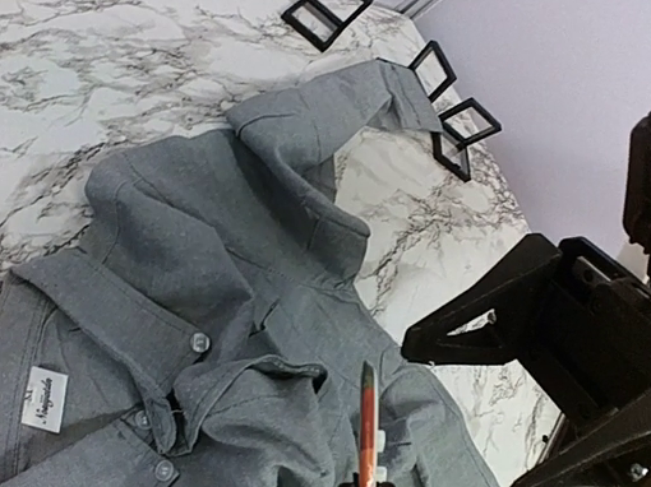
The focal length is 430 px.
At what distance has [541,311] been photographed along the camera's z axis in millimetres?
182

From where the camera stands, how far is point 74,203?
251mm

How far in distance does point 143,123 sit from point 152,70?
5.8 centimetres

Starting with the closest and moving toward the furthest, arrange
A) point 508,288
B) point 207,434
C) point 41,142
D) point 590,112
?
point 508,288 < point 207,434 < point 41,142 < point 590,112

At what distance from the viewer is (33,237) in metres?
0.23

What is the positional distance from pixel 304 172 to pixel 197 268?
0.565 ft

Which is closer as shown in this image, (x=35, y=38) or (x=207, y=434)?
(x=207, y=434)

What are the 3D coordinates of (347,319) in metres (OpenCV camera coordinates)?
(0.018, 0.061, 0.343)

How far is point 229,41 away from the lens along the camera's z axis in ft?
1.30

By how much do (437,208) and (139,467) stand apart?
0.42 meters

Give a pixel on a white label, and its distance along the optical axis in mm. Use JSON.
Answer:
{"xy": [44, 399], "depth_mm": 189}

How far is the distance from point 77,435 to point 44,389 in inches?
1.21

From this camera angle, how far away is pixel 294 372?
7.79 inches

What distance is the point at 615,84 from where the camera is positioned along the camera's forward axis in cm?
54.5

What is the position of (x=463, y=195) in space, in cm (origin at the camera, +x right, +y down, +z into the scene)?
(18.7, -6.7, 56.1)

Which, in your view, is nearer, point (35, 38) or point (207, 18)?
point (35, 38)

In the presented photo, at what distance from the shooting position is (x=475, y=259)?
0.52m

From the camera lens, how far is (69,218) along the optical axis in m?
0.24
